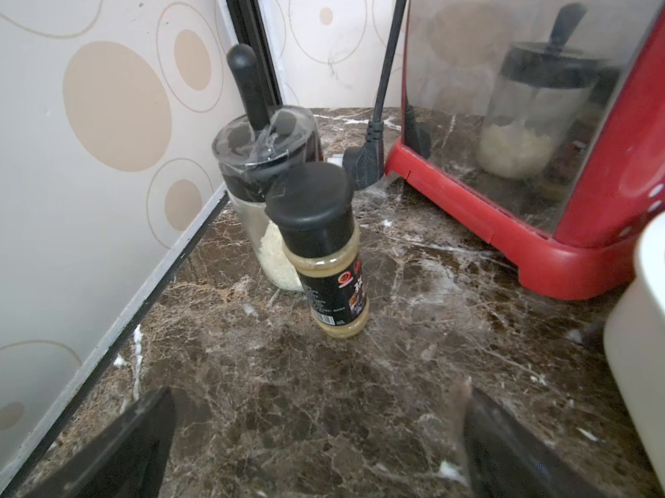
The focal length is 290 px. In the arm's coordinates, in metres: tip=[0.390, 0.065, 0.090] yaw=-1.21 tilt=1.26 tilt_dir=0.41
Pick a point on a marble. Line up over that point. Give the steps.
Marble: pixel (312, 415)
Spot straight below the gripper: (339, 457)
Error right in the image ≈ -0.014 m
Error up in the image ≈ 0.019 m
Image right, in the arm's axes = (cos(yaw), sin(yaw)) = (cos(-1.21), sin(-1.21)) = (0.353, -0.936)
Image up, in the arm's axes = (-sin(yaw), cos(yaw)) = (0.936, 0.353)
Move = error right · image right + error up · image up = -0.014 · (0.353, -0.936) + 0.019 · (0.936, 0.353) = (0.013, 0.020) m
Goal = tip + move = (0.390, 0.065) + (0.013, 0.020) = (0.403, 0.085) m
Distance to move = √(0.013² + 0.020²) = 0.024 m
Lined up to begin with (within 0.02 m)? 0.024 ≥ 0.02, so no
